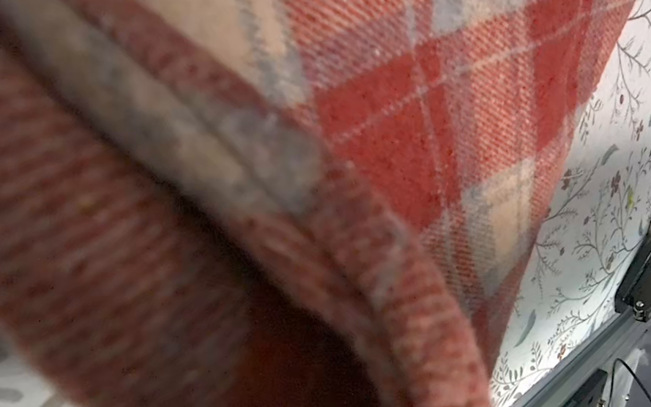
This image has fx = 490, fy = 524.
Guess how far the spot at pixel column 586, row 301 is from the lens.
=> 35.5 cm
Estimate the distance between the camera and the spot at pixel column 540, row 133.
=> 18.8 cm
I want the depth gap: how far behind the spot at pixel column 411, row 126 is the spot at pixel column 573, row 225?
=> 15.5 cm
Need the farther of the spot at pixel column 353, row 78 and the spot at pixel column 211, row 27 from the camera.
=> The spot at pixel column 353, row 78
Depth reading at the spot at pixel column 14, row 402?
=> 11.1 cm
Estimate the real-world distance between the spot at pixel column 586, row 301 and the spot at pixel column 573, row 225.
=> 9.6 cm
